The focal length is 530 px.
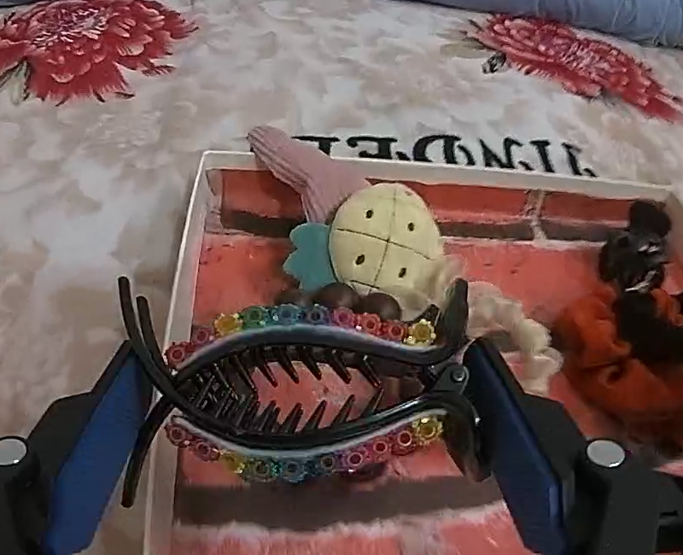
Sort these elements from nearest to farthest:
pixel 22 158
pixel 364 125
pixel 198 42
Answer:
pixel 22 158 < pixel 364 125 < pixel 198 42

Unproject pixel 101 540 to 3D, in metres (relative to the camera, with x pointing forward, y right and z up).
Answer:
(0.166, -0.087, -0.102)

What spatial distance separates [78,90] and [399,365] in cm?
39.4

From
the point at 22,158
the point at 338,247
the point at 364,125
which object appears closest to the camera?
the point at 338,247

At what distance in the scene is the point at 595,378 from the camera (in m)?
0.230

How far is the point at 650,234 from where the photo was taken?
28.7cm

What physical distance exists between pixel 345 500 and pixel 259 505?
0.107 feet

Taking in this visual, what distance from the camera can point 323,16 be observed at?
53.5cm

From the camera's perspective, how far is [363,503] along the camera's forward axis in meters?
0.194

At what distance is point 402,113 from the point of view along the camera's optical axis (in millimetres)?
403

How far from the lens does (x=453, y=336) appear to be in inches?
4.52

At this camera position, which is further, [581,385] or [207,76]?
[207,76]

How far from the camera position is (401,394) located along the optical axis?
0.111 m

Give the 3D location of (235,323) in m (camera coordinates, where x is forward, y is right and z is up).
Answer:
(0.114, -0.023, -0.010)

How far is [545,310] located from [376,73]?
276 mm

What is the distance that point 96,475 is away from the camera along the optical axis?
78 millimetres

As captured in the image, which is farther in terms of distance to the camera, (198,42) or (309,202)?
(198,42)

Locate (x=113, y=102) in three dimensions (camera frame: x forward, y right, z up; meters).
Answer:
(0.371, -0.179, 0.136)

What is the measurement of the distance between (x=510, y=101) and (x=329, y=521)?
38.8 centimetres

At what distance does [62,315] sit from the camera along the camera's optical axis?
8.98 inches

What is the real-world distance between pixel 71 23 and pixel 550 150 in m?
0.494

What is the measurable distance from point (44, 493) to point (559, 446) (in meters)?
0.079

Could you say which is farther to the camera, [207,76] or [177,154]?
[207,76]
